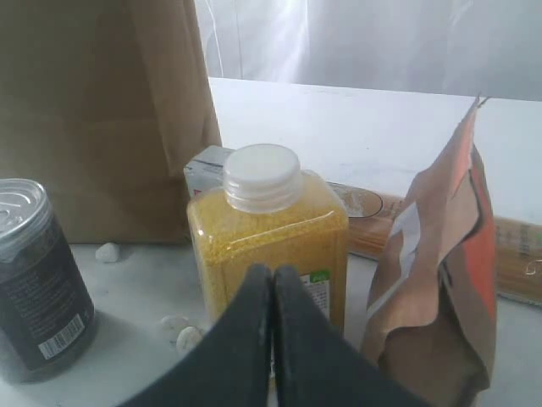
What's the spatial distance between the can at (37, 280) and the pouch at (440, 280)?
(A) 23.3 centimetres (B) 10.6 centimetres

(A)

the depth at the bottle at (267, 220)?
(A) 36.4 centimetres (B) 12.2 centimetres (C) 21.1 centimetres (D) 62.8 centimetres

(C)

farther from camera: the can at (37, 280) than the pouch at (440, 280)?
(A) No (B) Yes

(B)

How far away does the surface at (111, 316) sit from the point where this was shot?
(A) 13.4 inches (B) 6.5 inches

(A)

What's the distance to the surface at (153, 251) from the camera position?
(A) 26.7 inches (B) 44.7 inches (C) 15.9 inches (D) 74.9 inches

(C)

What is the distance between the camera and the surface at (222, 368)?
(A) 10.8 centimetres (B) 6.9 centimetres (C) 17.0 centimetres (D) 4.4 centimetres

(B)

